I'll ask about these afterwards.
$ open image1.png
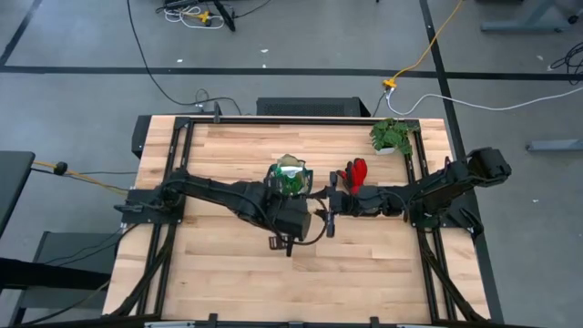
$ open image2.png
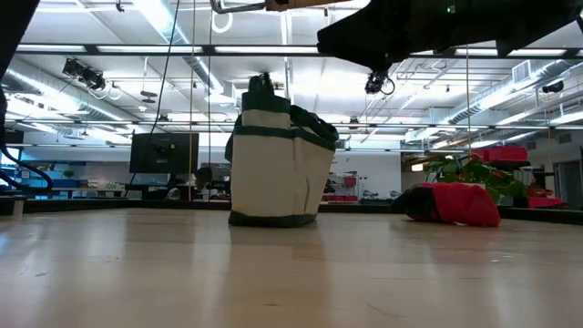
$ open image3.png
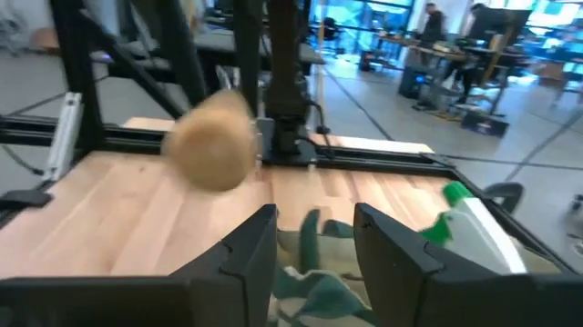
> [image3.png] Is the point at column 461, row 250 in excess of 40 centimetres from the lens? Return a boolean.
False
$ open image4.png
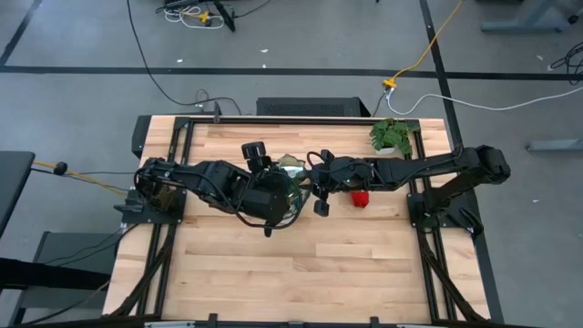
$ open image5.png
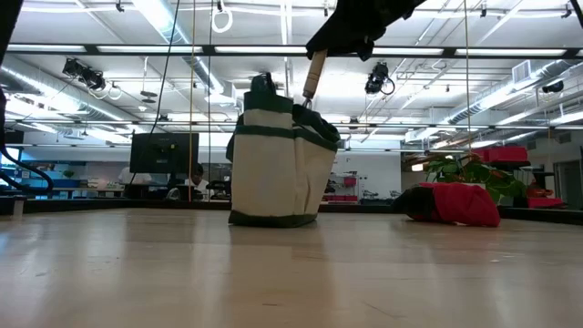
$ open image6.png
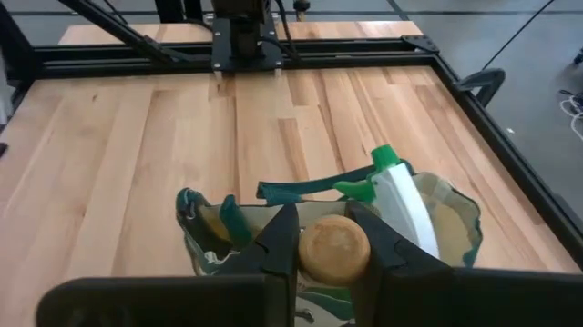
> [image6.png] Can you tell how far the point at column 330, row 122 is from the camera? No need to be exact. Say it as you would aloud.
Forty-seven centimetres.
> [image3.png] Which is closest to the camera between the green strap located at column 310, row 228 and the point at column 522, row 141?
The green strap located at column 310, row 228.
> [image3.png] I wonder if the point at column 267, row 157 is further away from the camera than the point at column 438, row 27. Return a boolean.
False
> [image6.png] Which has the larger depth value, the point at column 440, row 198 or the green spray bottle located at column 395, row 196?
The point at column 440, row 198.
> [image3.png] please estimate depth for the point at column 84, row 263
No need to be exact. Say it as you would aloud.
Thirty-two centimetres.
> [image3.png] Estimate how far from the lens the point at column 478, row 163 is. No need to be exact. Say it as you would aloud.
Two hundred seventy-eight centimetres.
